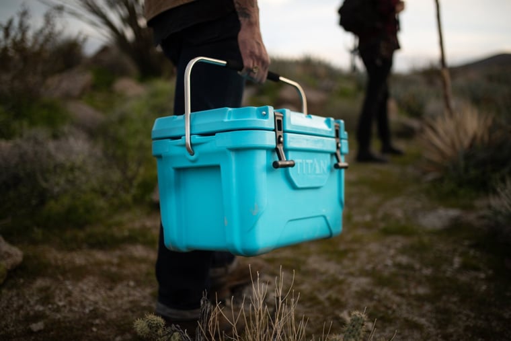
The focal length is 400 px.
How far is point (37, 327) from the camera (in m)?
1.683
